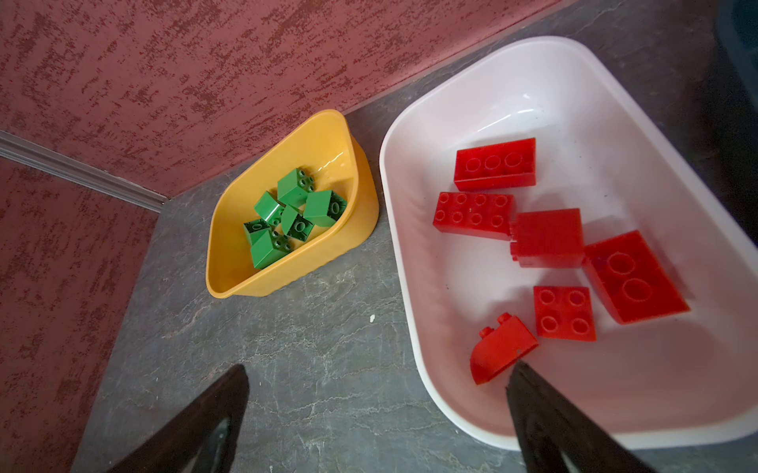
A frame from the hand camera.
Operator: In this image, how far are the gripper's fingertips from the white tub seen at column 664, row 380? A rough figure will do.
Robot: 17 cm.
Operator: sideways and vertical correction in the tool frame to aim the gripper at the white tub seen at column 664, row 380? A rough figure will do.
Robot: Right 16 cm, down 5 cm.
